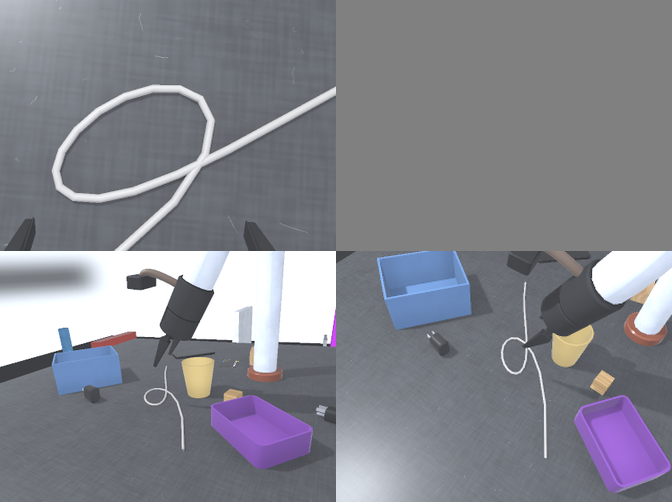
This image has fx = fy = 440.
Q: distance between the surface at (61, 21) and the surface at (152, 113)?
About 7.6 cm, straight-line.
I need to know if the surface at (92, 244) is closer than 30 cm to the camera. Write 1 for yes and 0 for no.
1
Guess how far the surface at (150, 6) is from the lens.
The camera is 25.9 cm from the surface at (150, 6).
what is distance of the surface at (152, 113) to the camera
The camera is 25.4 cm from the surface at (152, 113).
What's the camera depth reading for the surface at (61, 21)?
The surface at (61, 21) sits about 24.9 cm away.
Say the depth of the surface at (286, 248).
26.2 cm.
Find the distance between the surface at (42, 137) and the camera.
Roughly 24.2 cm.
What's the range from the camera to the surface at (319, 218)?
Roughly 26.7 cm from the viewpoint.
